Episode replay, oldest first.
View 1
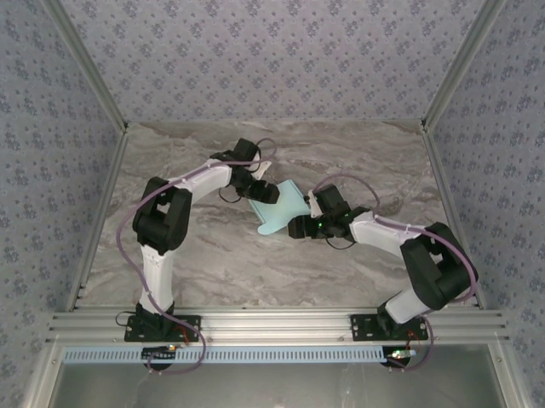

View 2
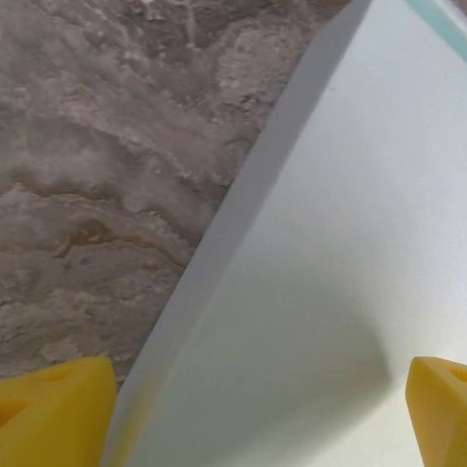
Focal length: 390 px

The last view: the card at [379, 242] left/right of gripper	right
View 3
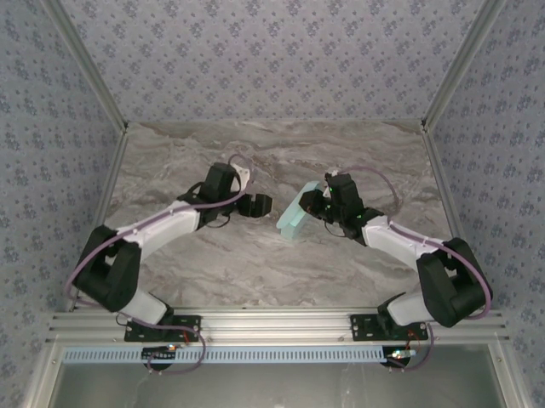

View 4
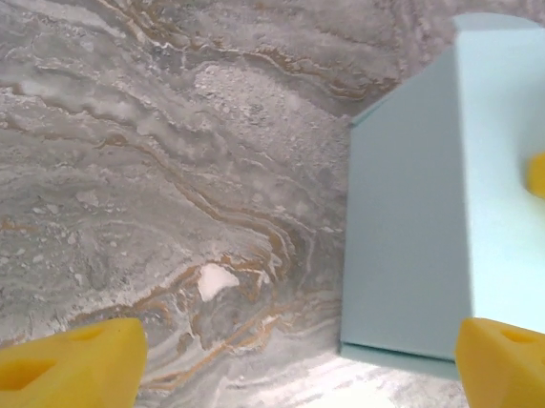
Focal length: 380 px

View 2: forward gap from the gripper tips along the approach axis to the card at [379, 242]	2cm
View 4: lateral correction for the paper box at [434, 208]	6cm to the right
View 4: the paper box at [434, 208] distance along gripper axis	8cm
